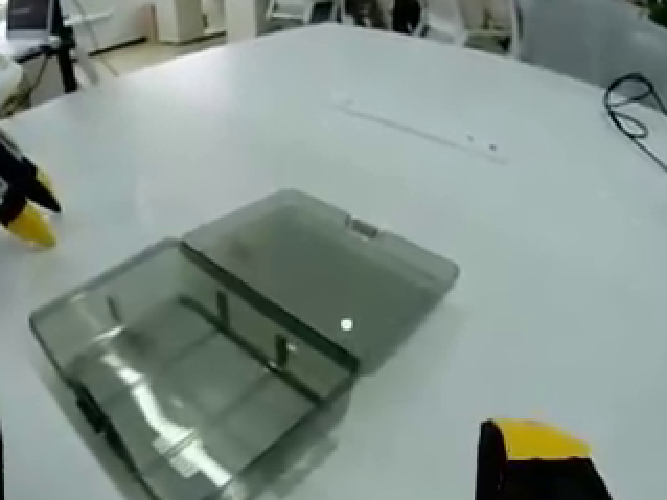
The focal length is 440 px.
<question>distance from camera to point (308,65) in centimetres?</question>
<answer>82.5</answer>
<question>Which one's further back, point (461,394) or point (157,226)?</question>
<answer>point (157,226)</answer>
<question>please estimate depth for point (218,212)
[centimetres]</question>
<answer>40.1</answer>
